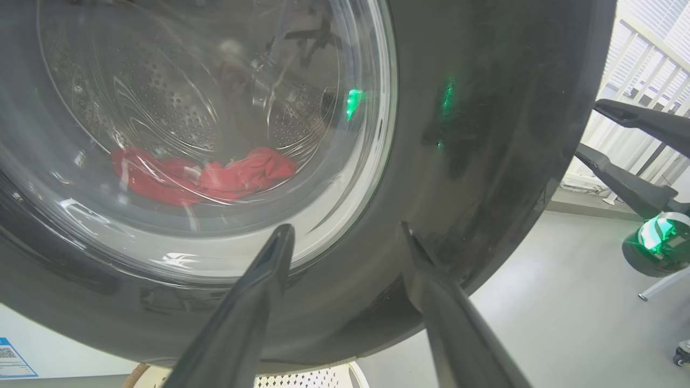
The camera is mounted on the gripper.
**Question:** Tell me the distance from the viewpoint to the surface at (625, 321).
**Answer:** 81.8 cm

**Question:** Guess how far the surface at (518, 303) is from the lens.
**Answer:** 77.8 cm

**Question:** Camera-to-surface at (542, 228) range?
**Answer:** 125.9 cm

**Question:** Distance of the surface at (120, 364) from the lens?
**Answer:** 35.1 cm

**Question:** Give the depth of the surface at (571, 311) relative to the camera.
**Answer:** 80.1 cm

